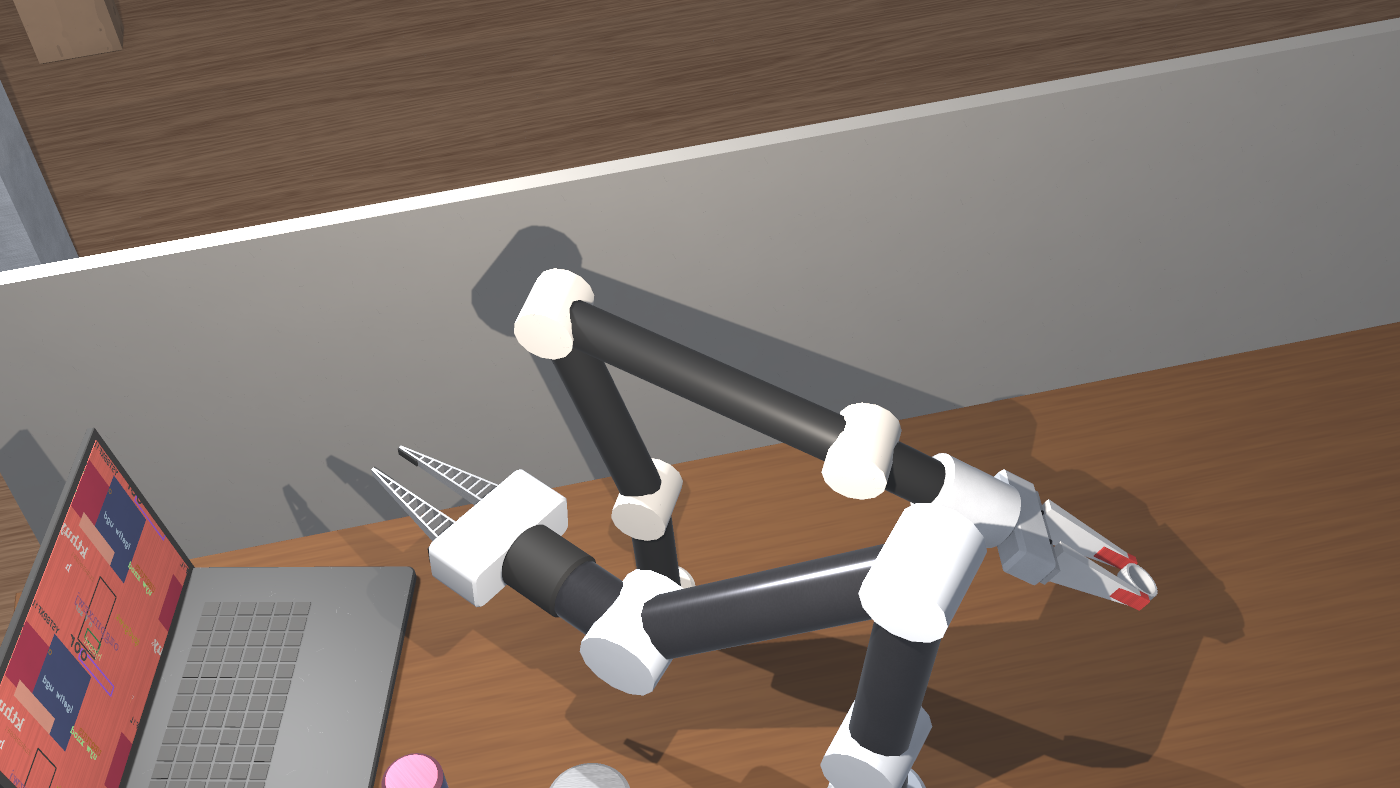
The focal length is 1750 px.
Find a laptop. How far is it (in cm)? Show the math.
Pixel: (189, 657)
Edge pixels: (18, 602), (395, 679)
Apparent size = √((395 - 18)² + (679 - 602)²) = 385 px
Actual size ≈ 36.1 cm
Distance = focal length · actual size / apparent size = 1750 · 36.1 / 385 = 164.1 cm
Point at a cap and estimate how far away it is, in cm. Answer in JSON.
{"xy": [1138, 579], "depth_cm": 154.2}
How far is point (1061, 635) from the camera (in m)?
1.71
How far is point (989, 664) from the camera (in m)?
1.69
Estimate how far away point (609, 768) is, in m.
1.51
